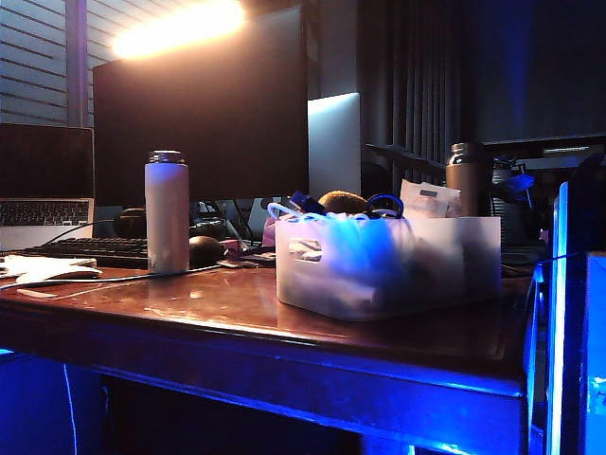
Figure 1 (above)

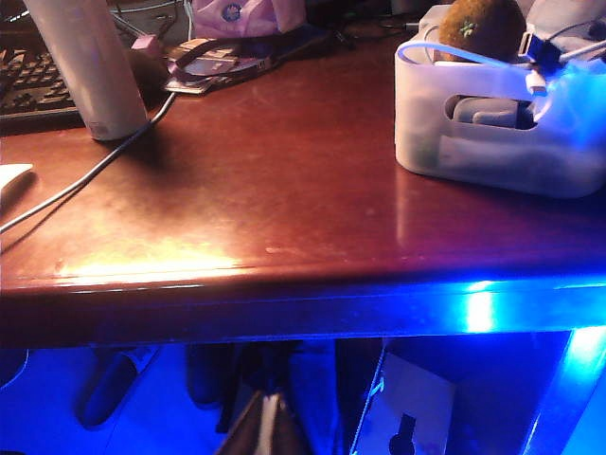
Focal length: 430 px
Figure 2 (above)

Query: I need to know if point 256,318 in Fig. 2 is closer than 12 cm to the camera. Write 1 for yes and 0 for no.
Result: 0
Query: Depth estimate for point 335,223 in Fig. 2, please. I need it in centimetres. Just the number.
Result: 30.0
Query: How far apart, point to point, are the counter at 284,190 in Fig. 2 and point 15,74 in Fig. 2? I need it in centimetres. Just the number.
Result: 47.1
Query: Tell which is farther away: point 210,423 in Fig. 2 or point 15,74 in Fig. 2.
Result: point 210,423 in Fig. 2
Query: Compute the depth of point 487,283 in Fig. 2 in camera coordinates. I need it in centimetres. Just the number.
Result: 25.1
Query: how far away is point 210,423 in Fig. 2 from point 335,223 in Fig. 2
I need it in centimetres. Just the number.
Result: 85.1
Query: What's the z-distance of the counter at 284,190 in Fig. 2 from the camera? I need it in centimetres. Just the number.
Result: 34.2
